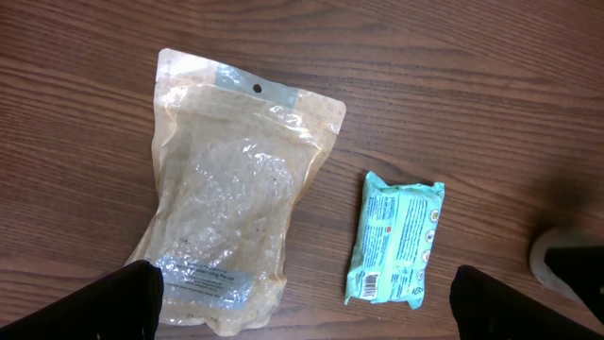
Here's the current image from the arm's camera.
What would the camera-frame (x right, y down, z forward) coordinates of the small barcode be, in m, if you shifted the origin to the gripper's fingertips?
(0.065, 0.073, 0.193)
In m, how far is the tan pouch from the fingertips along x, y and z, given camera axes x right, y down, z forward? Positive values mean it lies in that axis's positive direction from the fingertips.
(-0.043, -0.068, 0.155)
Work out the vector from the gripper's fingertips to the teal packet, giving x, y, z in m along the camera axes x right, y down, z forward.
(0.090, -0.001, 0.180)
